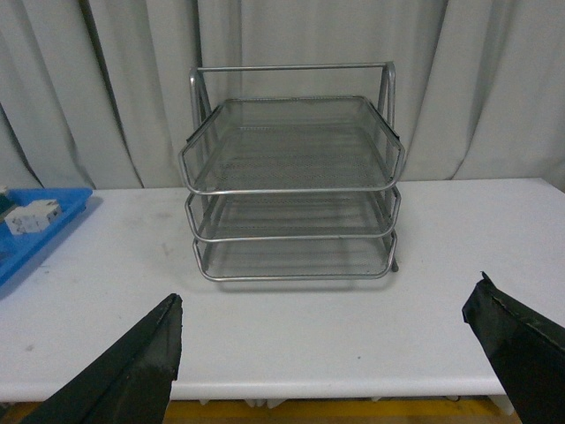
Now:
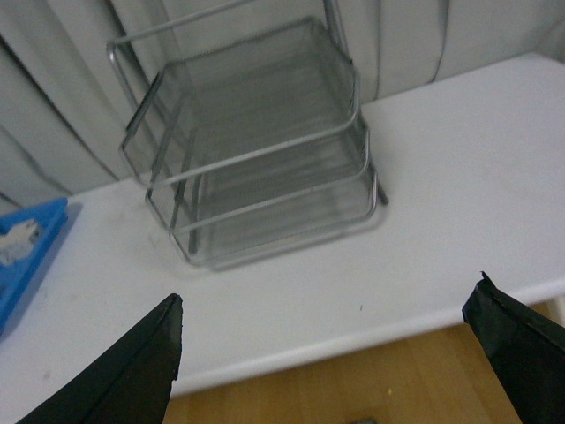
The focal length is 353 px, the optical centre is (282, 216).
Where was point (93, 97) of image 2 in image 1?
[152, 108]
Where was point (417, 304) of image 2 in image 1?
[413, 366]
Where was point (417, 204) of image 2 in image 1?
[423, 278]
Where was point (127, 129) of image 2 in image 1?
[188, 141]
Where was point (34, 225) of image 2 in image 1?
[55, 205]
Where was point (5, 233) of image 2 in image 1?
[24, 205]
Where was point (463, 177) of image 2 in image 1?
[468, 266]
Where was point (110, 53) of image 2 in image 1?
[192, 76]
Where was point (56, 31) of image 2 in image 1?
[144, 46]
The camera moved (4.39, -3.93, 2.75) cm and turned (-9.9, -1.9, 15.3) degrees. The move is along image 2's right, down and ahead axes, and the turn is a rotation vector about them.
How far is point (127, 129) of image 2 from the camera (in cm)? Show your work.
Same point in image 1: (188, 141)
Lens distortion: small
With the camera's turn undone = (188, 141) rotated by (9.9, 1.9, -15.3) degrees = (171, 104)
Shift in x = 171 - 127 = 44 px
Pixels from centre = 171 - 282 = -111 px
Depth = (focal length × move right - pixels from centre × move ahead) / shift = (353 × 4.39 - (-111) × 2.75) / 44 = (1549.67 - (-305.25)) / 44 = 1854.92 / 44 = 42.2 cm
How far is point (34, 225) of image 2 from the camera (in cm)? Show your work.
Same point in image 1: (55, 205)
Lens distortion: small
With the camera's turn undone = (55, 205) rotated by (9.9, 1.9, -15.3) degrees = (67, 203)
Shift in x = 67 - 34 = 33 px
Pixels from centre = 67 - 282 = -215 px
Depth = (focal length × move right - pixels from centre × move ahead) / shift = (353 × 4.39 - (-215) × 2.75) / 33 = (1549.67 - (-591.25)) / 33 = 2140.92 / 33 = 64.9 cm
